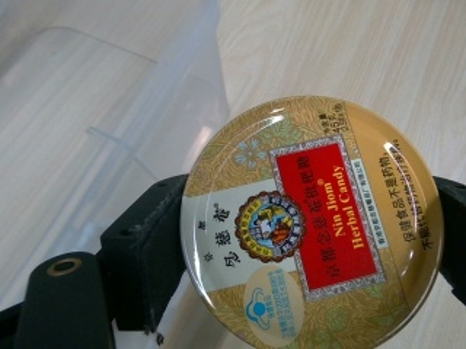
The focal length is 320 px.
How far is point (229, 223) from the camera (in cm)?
7.9
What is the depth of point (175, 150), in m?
0.224
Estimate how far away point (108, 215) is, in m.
0.208
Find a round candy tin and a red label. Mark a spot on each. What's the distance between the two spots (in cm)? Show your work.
Round candy tin: pixel (313, 217), depth ~ 7.9 cm
Red label: pixel (335, 250), depth ~ 7.8 cm
Gap across the image ~ 1.0 cm
Depth gap = 7.9 - 7.8 = 0.1 cm
Distance = sqrt(gap across the image**2 + depth gap**2) = sqrt(1.0**2 + 0.1**2) = 1.0 cm
